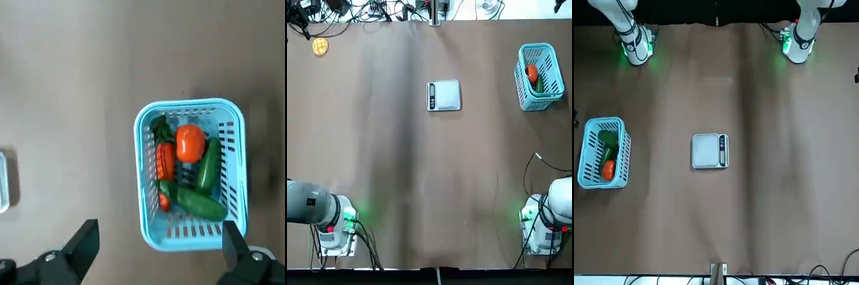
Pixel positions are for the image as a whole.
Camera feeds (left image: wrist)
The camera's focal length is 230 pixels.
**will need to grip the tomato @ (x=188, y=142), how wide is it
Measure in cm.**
6.5 centimeters

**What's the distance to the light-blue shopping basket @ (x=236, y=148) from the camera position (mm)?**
433 millimeters

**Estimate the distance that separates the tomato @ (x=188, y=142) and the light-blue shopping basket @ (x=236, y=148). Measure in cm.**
10.1 centimeters

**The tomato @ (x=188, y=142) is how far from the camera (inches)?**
19.1 inches

